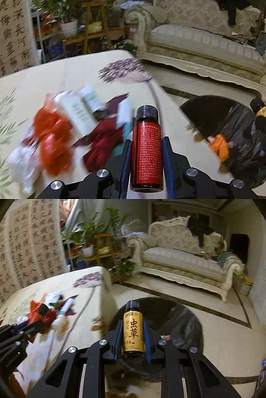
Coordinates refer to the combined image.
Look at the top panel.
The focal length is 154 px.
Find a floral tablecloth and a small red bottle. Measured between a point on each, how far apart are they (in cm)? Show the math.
Floral tablecloth: pixel (19, 93), depth ≈ 26.1 cm
Small red bottle: pixel (146, 153), depth ≈ 10.3 cm
Gap in the image plane ≈ 29.5 cm
Depth gap = 26.1 − 10.3 = 15.8 cm
Straight-line distance = √(gap in the image plane² + depth gap²) = √(29.5² + 15.8²) = 33.5 cm
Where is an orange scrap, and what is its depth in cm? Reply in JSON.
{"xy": [220, 147], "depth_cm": 30.0}
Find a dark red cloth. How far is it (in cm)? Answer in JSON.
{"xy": [102, 140], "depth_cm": 16.9}
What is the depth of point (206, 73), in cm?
151.3
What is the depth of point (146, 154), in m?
0.103
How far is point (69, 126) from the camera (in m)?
0.182
